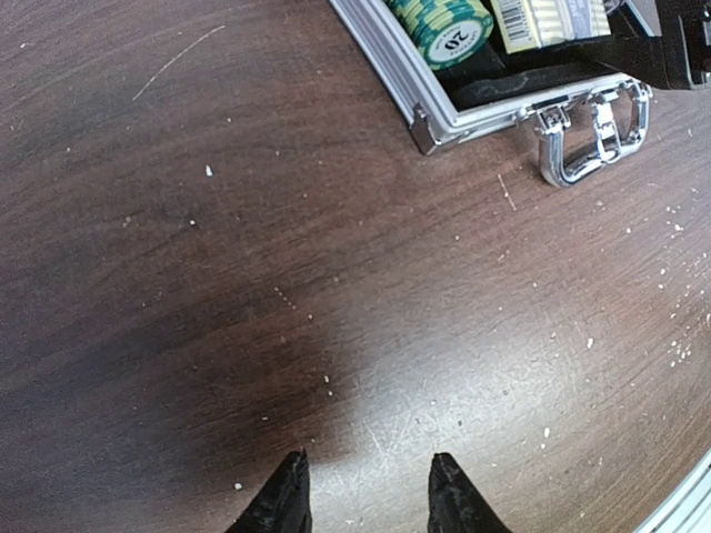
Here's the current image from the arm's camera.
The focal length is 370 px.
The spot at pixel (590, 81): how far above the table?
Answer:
3.3 cm
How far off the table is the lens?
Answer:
14.2 cm
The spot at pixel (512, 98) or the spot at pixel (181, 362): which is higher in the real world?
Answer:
the spot at pixel (512, 98)
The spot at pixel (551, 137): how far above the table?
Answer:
2.5 cm
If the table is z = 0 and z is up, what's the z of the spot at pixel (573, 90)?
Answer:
3.3 cm
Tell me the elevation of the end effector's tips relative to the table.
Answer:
4.7 cm
